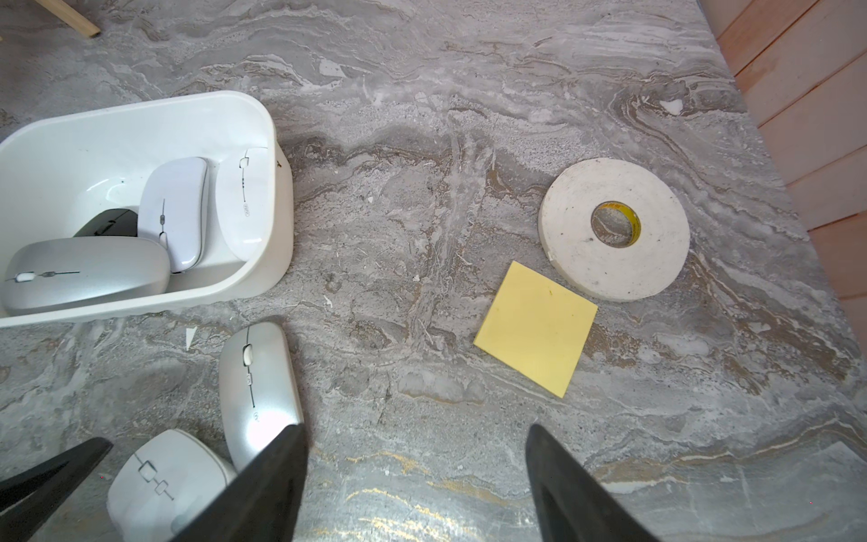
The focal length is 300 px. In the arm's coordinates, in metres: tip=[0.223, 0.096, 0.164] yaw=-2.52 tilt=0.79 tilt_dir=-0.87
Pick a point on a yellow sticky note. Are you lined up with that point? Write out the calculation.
Yellow sticky note: at (534, 330)
Where the gripper would land if lowered straight down: (433, 400)
Offset right in the image ≈ 0.083 m
Offset up in the image ≈ 0.050 m
Image right, in the arm's axes = (cos(yaw), sin(yaw)) = (cos(-2.52), sin(-2.52)) = (-0.813, -0.582)
Image up, in the arm's axes = (-sin(yaw), cos(yaw)) = (0.582, -0.813)
Move = offset right * image right + offset up * image up = 0.083 * (-0.813, -0.582) + 0.050 * (0.582, -0.813) = (-0.038, -0.089) m
New position = tip + move = (0.223, 0.096) + (-0.038, -0.089) = (0.185, 0.007) m
Length of the move = sqrt((-0.038)^2 + (-0.089)^2) = 0.097 m
Lined up (within 0.02 m)? 0.097 >= 0.02, so no
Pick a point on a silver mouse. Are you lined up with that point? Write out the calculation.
Silver mouse: at (260, 403)
Where the gripper would land if lowered straight down: (433, 400)
Offset right in the image ≈ -0.128 m
Offset up in the image ≈ -0.002 m
Image right, in the arm's axes = (cos(yaw), sin(yaw)) = (cos(-2.52), sin(-2.52)) = (-0.813, -0.582)
Image up, in the arm's axes = (-sin(yaw), cos(yaw)) = (0.582, -0.813)
Move = offset right * image right + offset up * image up = -0.128 * (-0.813, -0.582) + (-0.002) * (0.582, -0.813) = (0.103, 0.076) m
New position = tip + move = (0.223, 0.096) + (0.103, 0.076) = (0.326, 0.172) m
Length of the move = sqrt(0.103^2 + 0.076^2) = 0.128 m
Lined up (within 0.02 m)? 0.128 >= 0.02, so no
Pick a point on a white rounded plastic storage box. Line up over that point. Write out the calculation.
White rounded plastic storage box: at (79, 162)
Where the gripper would land if lowered straight down: (433, 400)
Offset right in the image ≈ -0.334 m
Offset up in the image ≈ 0.195 m
Image right, in the arm's axes = (cos(yaw), sin(yaw)) = (cos(-2.52), sin(-2.52)) = (-0.813, -0.582)
Image up, in the arm's axes = (-sin(yaw), cos(yaw)) = (0.582, -0.813)
Move = offset right * image right + offset up * image up = -0.334 * (-0.813, -0.582) + 0.195 * (0.582, -0.813) = (0.385, 0.036) m
New position = tip + move = (0.223, 0.096) + (0.385, 0.036) = (0.608, 0.132) m
Length of the move = sqrt(0.385^2 + 0.036^2) = 0.387 m
Lined up before moving (within 0.02 m)? 0.387 >= 0.02, so no
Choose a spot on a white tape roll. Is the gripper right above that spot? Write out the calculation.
White tape roll: at (630, 272)
Where the gripper would land if lowered straight down: (433, 400)
Offset right in the image ≈ 0.167 m
Offset up in the image ≈ 0.096 m
Image right, in the arm's axes = (cos(yaw), sin(yaw)) = (cos(-2.52), sin(-2.52)) = (-0.813, -0.582)
Image up, in the arm's axes = (-sin(yaw), cos(yaw)) = (0.582, -0.813)
Move = offset right * image right + offset up * image up = 0.167 * (-0.813, -0.582) + 0.096 * (0.582, -0.813) = (-0.080, -0.175) m
New position = tip + move = (0.223, 0.096) + (-0.080, -0.175) = (0.143, -0.079) m
Length of the move = sqrt((-0.080)^2 + (-0.175)^2) = 0.192 m
Lined up (within 0.02 m)? 0.192 >= 0.02, so no
